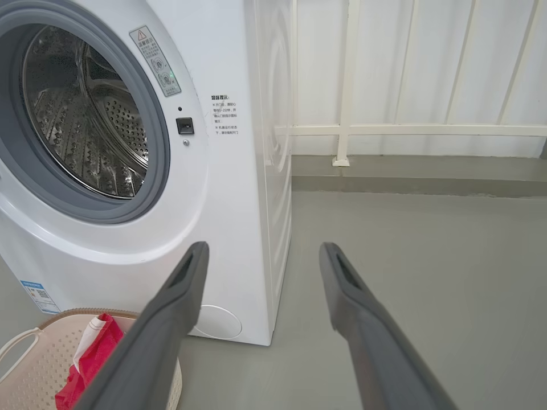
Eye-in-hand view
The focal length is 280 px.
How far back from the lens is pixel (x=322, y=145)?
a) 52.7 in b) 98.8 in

a

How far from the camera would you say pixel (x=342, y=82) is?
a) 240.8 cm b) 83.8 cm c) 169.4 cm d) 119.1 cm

d

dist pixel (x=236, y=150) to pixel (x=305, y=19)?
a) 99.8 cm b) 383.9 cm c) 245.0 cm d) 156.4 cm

a

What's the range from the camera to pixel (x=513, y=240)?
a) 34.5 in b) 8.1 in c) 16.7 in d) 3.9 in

a

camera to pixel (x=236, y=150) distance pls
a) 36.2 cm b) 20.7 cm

a

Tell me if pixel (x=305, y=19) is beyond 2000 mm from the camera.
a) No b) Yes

a

